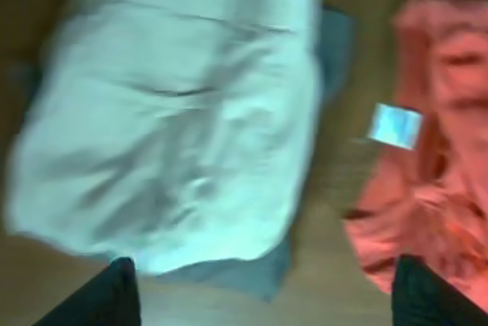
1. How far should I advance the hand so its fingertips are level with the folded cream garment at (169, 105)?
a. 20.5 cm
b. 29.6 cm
b. 29.6 cm
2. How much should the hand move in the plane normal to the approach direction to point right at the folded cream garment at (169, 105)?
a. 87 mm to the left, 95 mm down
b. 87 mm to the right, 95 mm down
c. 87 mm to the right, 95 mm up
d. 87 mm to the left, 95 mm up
a. 87 mm to the left, 95 mm down
